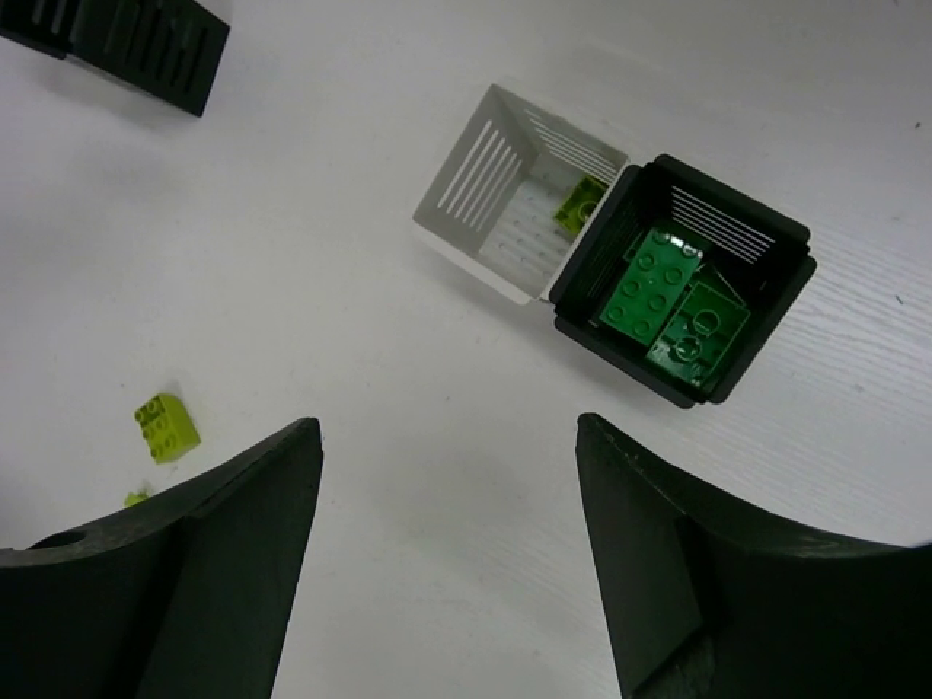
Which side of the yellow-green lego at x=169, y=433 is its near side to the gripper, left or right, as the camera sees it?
right

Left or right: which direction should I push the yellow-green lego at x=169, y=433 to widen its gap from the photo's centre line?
left

